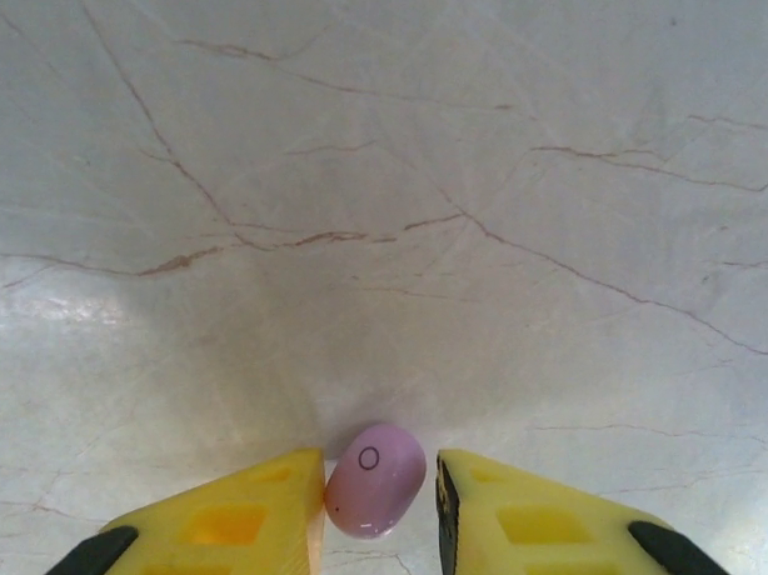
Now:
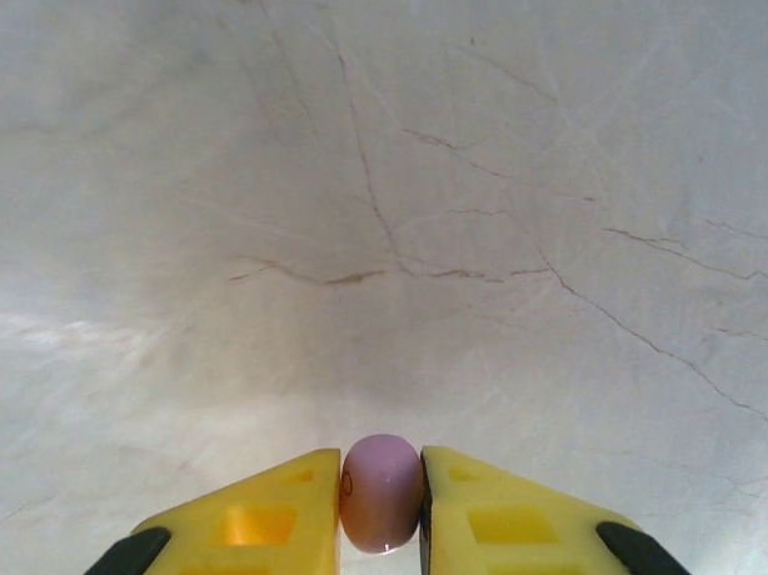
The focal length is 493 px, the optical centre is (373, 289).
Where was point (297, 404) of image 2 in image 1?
[154, 423]
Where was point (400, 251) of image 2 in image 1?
[233, 219]
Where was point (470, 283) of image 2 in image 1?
[348, 247]
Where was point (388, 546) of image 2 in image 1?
moved
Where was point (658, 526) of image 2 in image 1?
[665, 499]
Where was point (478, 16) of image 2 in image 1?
out of view
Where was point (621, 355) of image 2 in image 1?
[587, 313]
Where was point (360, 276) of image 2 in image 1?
[186, 259]
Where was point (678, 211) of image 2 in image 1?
[646, 108]
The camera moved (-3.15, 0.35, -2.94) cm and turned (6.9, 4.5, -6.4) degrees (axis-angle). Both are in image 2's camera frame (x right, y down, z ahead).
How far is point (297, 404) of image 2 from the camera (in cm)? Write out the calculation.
Same point in image 1: (154, 423)
Lens distortion: small
With the camera's turn undone = (154, 423) rotated by (-6.9, -4.5, 6.4) degrees = (78, 466)
Disparity in x = 78 - 297 = -219 px
Pixels from centre = 78 - 373 = -295 px
Depth = (focal length · move right - pixels from centre · move ahead) / disparity = (493 · (-3.15) - (-295) · (-2.94)) / (-219) = (-1552.95 - 867.3) / (-219) = -2420.25 / (-219) = 11.1 cm
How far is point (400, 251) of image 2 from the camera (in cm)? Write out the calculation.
Same point in image 1: (233, 219)
Lens distortion: small
With the camera's turn undone = (233, 219) rotated by (-6.9, -4.5, 6.4) degrees = (198, 260)
Disparity in x = 198 - 400 = -202 px
Pixels from centre = 198 - 373 = -175 px
Depth = (focal length · move right - pixels from centre · move ahead) / disparity = (493 · (-3.15) - (-175) · (-2.94)) / (-202) = (-1552.95 - 514.5) / (-202) = -2067.45 / (-202) = 10.2 cm
